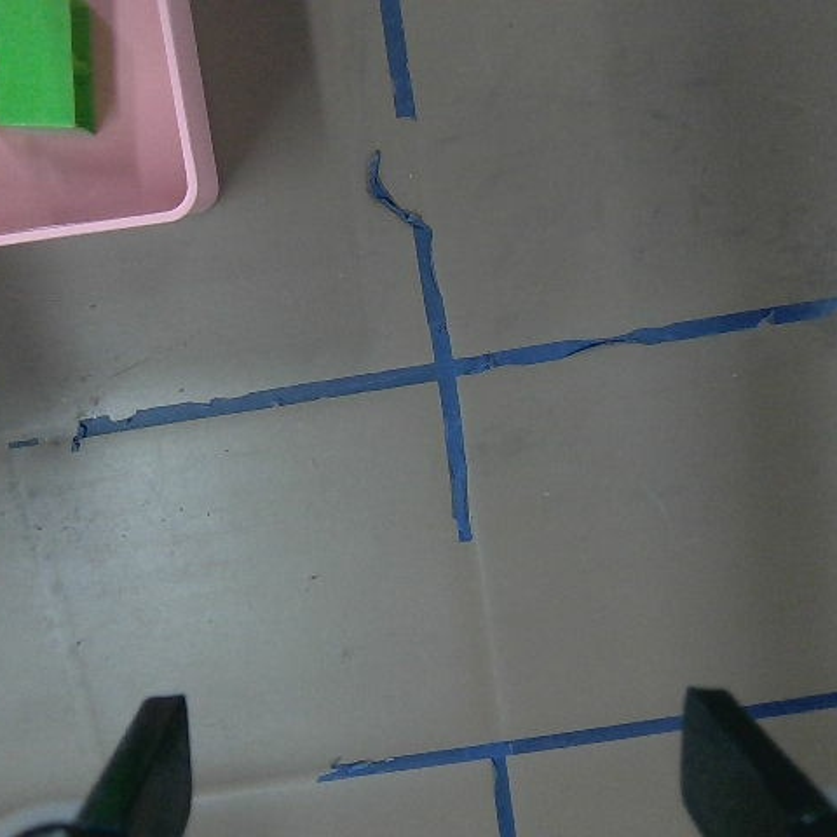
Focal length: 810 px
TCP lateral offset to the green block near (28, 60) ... Left by 17.7 centimeters.
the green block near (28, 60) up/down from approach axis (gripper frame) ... Up by 20.3 centimeters.
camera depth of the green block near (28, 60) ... 38.8 centimeters.
